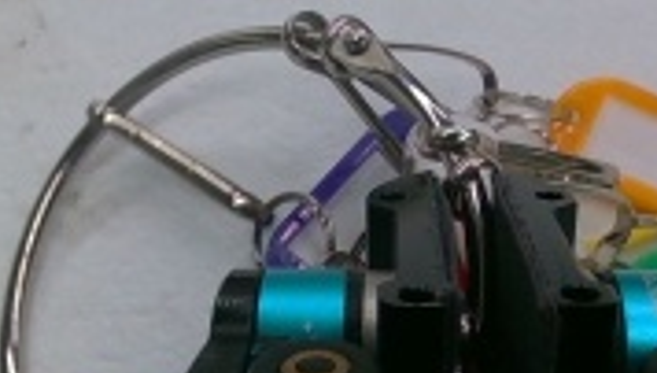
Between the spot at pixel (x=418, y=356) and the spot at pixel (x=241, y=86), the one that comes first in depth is the spot at pixel (x=418, y=356).
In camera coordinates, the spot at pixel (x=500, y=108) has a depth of 14.9 cm.
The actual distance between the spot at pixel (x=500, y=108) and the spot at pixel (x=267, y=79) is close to 4.7 cm.
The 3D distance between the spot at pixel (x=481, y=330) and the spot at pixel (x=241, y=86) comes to 8.4 cm.
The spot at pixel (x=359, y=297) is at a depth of 8.6 cm.
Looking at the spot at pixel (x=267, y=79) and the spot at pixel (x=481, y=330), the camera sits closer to the spot at pixel (x=481, y=330).
